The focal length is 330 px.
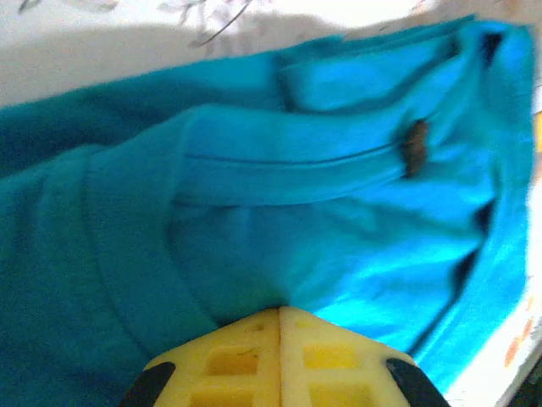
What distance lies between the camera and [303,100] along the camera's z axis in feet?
0.294

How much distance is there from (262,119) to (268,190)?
17mm

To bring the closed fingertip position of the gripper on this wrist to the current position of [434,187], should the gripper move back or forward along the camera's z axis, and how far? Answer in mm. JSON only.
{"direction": "forward", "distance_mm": 25}

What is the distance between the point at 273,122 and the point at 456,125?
9.1 centimetres

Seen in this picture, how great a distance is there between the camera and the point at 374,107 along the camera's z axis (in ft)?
0.346

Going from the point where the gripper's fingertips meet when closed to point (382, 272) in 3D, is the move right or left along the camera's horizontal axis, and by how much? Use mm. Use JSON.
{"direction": "right", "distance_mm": 34}

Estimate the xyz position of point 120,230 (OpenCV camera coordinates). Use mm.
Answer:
(-31, 5, 67)

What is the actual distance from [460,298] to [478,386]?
8.98 inches

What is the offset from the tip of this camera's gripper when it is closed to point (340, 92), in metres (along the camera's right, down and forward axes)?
(0.017, -0.067, 0.002)

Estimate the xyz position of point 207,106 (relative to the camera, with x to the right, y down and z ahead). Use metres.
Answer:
(-0.015, -0.022, 0.074)

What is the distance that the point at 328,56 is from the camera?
0.345ft

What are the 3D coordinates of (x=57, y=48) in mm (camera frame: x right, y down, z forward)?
(-46, -33, 69)

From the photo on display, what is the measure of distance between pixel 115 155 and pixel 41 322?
36 millimetres

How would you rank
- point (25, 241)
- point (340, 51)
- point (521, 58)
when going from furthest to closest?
point (521, 58) → point (340, 51) → point (25, 241)

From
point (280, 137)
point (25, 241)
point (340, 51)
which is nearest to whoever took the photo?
point (25, 241)

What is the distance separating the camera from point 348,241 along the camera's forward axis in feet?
0.320

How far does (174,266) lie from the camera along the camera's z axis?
2.85 inches

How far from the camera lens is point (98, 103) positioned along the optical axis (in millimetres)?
70

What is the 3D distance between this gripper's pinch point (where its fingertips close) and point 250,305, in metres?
0.015

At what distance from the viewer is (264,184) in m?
0.083

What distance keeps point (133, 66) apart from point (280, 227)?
0.053 metres

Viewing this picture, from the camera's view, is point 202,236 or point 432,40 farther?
point 432,40

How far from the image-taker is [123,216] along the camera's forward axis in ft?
0.219

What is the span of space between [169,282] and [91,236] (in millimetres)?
18

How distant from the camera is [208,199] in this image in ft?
0.255

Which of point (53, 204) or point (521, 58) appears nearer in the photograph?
point (53, 204)

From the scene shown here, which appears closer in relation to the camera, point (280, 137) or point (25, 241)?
point (25, 241)
